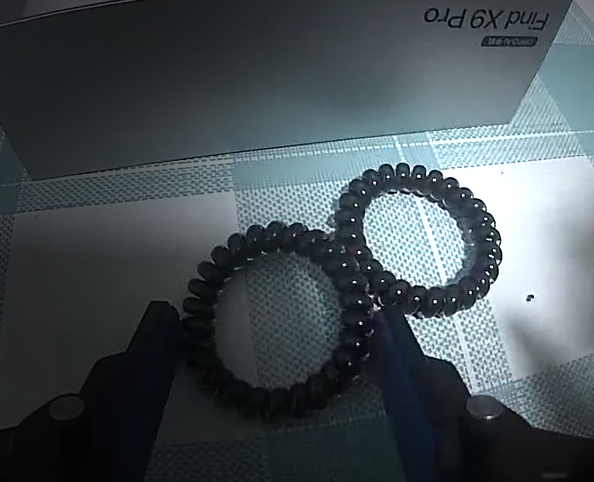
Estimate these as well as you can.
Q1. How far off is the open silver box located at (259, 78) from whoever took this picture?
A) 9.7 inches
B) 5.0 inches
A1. B

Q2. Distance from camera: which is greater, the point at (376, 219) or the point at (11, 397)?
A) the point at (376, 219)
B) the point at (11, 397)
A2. A

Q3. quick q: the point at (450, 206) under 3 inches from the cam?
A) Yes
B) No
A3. B

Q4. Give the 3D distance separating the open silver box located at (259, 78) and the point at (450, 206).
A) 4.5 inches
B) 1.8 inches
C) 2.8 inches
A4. C

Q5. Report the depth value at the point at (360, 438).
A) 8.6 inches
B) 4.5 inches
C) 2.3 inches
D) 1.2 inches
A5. B

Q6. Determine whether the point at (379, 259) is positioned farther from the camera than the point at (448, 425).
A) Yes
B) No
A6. A

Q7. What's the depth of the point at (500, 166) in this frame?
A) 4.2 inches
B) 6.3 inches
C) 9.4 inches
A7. B

